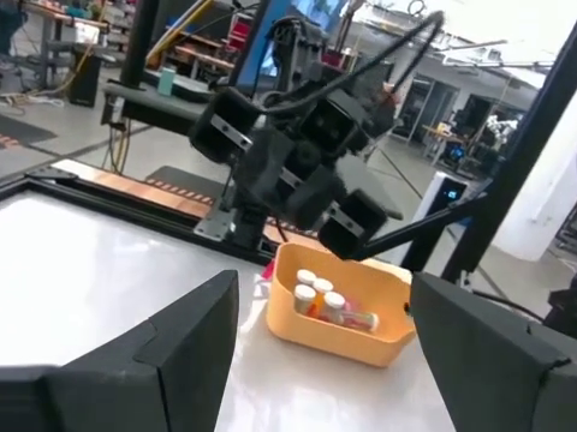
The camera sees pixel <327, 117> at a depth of 13.1 inches.
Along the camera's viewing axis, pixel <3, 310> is 15.9 inches out.
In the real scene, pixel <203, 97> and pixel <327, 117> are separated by 30.5 inches, point to point.
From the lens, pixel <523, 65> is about 172.2 inches away.
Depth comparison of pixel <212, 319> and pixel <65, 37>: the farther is pixel <65, 37>.
